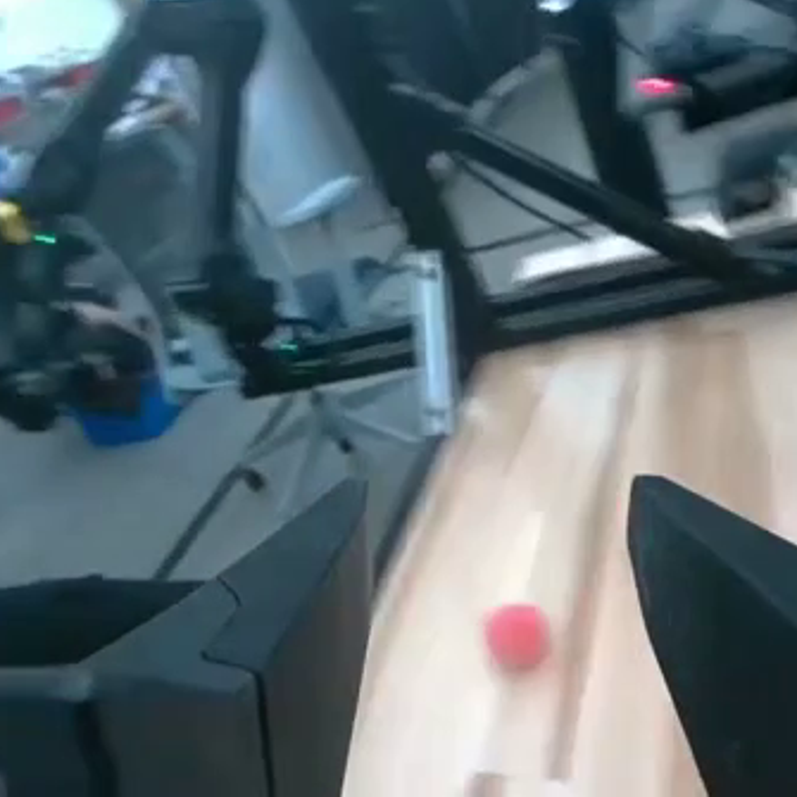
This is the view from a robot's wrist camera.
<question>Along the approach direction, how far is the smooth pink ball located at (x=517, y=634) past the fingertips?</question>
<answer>In the gripper's forward direction, the gap from the tips to the smooth pink ball located at (x=517, y=634) measures 22.8 cm.</answer>
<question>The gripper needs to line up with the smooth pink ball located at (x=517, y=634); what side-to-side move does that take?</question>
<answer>The lateral shift required before the jaws line up with the smooth pink ball located at (x=517, y=634) is 3.5 cm right.</answer>
